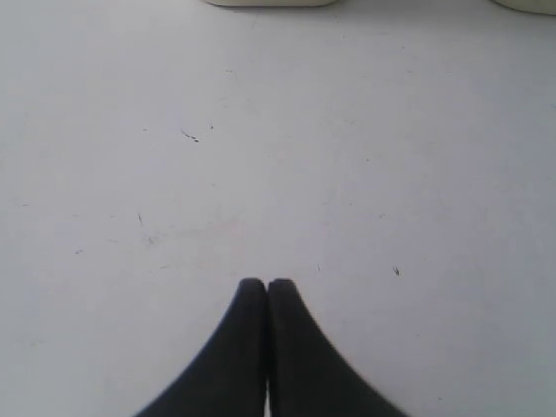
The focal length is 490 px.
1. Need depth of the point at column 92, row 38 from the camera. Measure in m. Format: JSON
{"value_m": 0.370}
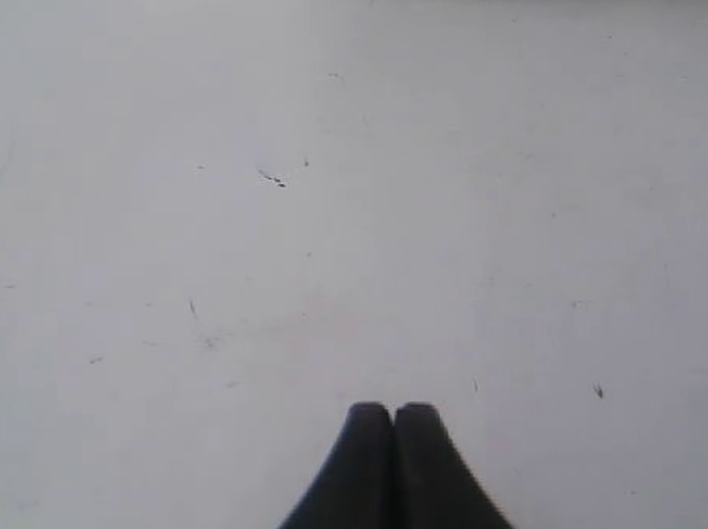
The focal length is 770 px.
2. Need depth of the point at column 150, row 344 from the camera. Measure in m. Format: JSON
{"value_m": 0.256}
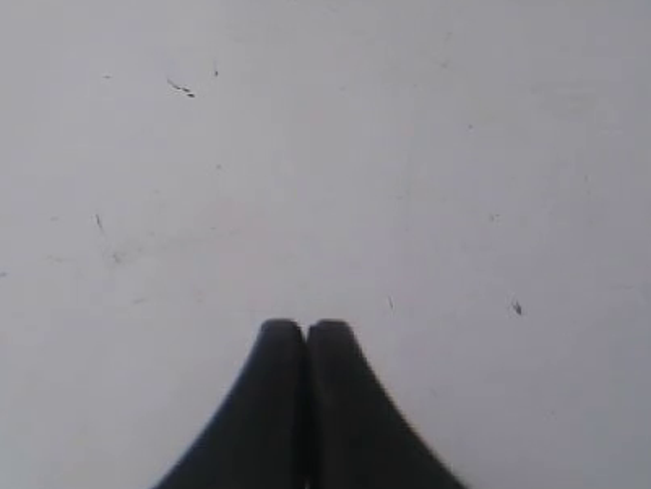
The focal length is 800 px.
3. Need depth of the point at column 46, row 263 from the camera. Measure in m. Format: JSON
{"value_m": 0.250}
